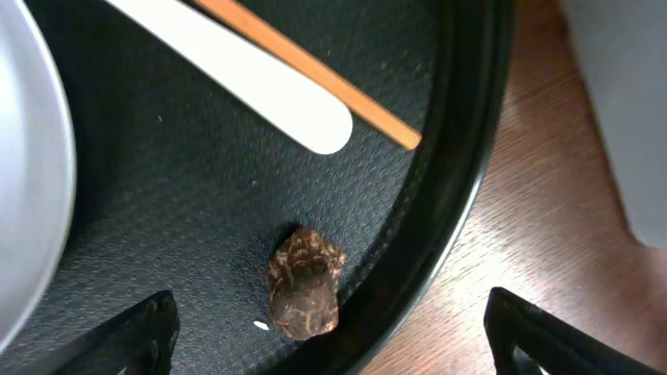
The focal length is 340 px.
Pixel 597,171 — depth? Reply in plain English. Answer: 19.4 cm.
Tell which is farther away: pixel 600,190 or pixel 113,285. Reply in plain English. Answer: Pixel 600,190 is deeper.
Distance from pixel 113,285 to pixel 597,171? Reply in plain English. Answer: approx 25.2 cm
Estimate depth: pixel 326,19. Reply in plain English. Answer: 14.2 cm.
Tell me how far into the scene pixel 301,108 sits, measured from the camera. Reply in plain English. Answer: The camera is 14.0 cm from pixel 301,108.
